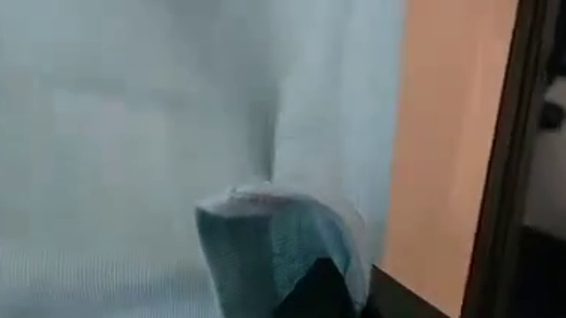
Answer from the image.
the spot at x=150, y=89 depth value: 16 cm
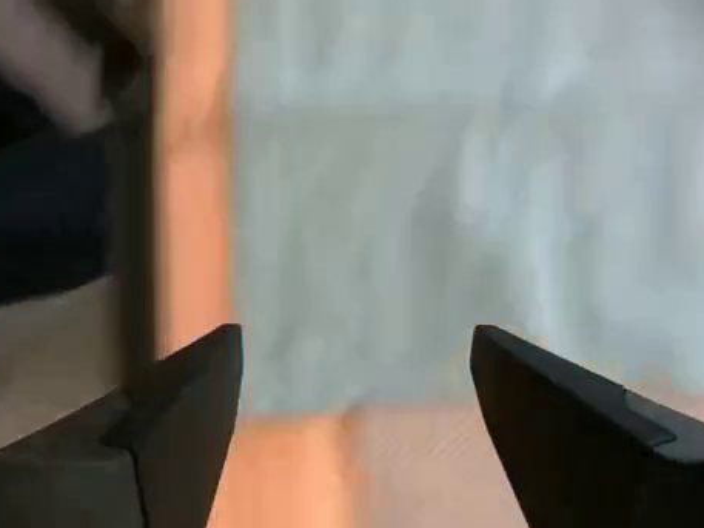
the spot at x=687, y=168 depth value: 21 cm
